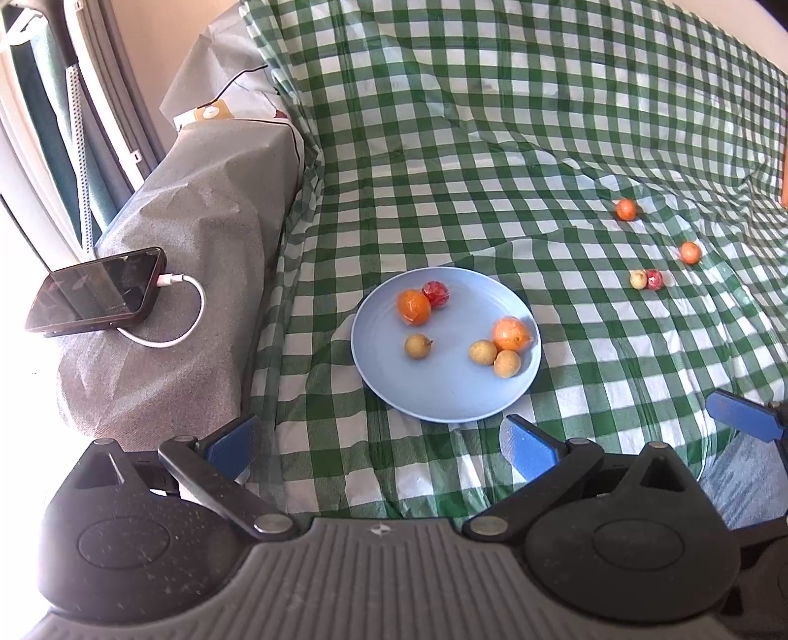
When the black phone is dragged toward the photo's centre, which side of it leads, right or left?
right
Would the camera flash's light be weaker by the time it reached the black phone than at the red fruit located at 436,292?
no
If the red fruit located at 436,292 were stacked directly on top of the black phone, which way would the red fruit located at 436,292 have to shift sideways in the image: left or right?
left
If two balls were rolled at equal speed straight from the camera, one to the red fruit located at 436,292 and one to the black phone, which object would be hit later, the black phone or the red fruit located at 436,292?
the red fruit
